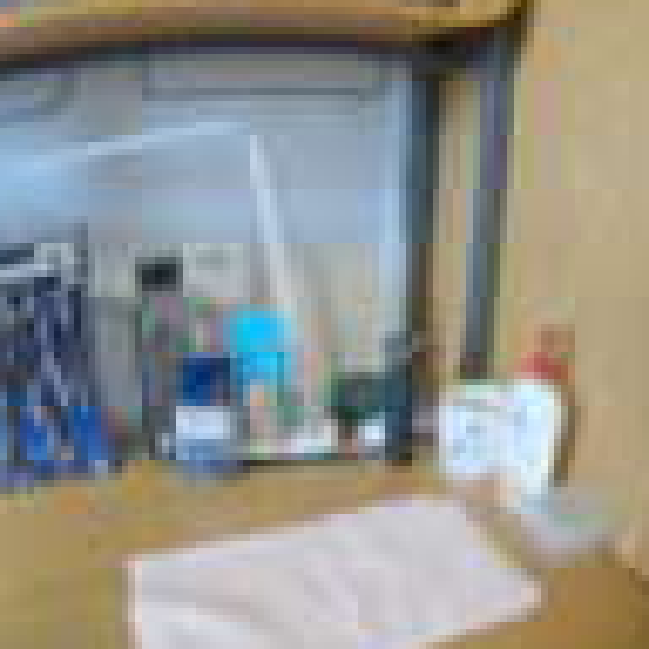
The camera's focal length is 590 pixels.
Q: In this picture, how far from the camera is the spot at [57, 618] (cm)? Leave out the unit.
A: 45.6
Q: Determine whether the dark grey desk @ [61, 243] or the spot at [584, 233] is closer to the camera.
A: no dark grey desk in view
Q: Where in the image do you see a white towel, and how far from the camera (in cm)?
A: [327, 591], 49.4cm
